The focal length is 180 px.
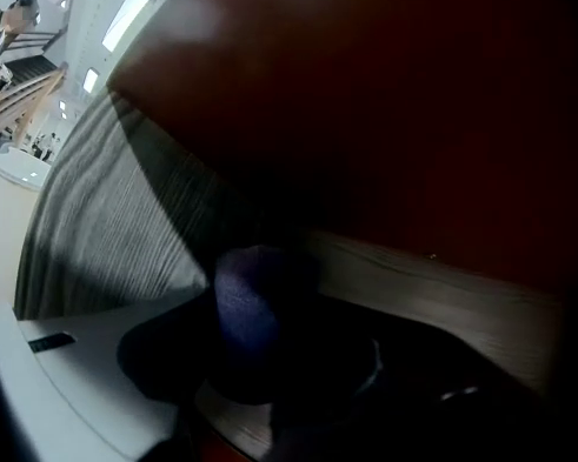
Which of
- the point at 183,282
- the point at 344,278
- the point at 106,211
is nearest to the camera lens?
the point at 106,211

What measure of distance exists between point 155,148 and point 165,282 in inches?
2.68

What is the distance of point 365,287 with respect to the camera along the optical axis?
120 mm

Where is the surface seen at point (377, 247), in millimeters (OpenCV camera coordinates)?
(61, 12, 122)

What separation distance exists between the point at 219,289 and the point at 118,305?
0.049 m

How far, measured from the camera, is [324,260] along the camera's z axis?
0.134 metres

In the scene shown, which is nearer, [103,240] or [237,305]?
[103,240]

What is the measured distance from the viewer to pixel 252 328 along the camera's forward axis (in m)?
0.080

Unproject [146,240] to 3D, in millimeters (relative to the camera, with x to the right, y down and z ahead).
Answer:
(-62, 6, 64)

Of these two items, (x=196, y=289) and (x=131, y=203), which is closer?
(x=131, y=203)

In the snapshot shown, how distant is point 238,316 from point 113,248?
62 mm

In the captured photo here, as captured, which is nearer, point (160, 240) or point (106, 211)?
point (106, 211)

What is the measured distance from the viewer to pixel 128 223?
5.4 centimetres

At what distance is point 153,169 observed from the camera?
0.186 ft

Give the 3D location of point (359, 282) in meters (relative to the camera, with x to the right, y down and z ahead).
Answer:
(0.049, 0.036, 0.122)

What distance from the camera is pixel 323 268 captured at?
0.436 feet

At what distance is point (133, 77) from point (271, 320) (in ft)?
0.351

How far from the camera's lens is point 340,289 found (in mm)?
126

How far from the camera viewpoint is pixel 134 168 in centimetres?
5.0

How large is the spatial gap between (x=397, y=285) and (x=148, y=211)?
148 millimetres

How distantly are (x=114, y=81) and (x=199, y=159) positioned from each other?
5.0 cm

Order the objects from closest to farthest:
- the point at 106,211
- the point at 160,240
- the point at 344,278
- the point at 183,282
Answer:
the point at 106,211 < the point at 160,240 < the point at 183,282 < the point at 344,278

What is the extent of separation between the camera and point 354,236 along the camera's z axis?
120 mm
